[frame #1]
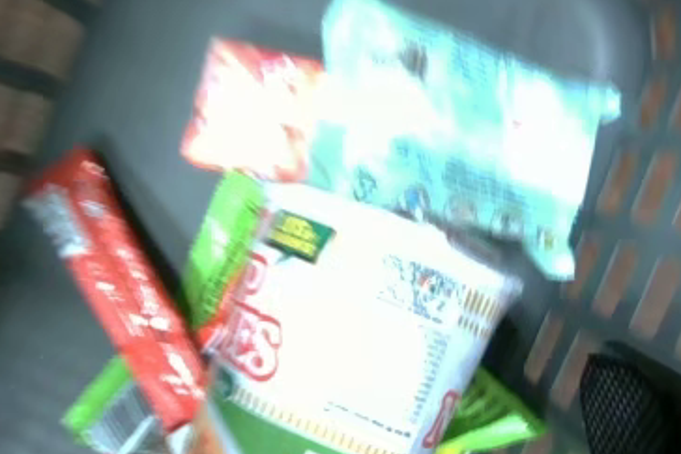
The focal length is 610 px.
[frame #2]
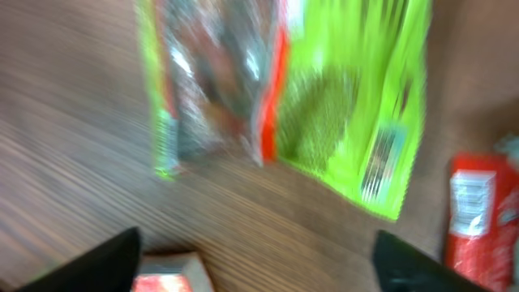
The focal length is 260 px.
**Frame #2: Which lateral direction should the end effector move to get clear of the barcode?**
Left

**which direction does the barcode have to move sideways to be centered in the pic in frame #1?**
Right

